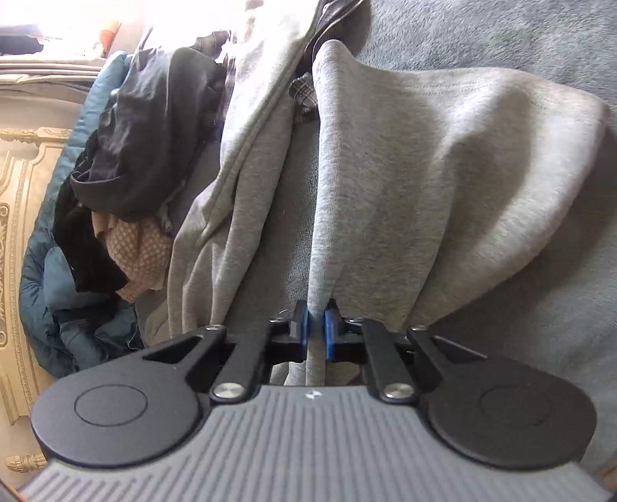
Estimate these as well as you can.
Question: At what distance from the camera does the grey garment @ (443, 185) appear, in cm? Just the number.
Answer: 15.5

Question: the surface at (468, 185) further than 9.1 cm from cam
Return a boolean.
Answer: true

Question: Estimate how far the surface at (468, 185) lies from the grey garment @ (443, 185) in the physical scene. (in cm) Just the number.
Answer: 1.6

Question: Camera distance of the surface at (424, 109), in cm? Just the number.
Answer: 16.3

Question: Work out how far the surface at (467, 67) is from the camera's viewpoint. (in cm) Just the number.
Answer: 15.2

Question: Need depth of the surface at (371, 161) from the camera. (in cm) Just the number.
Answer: 15.3

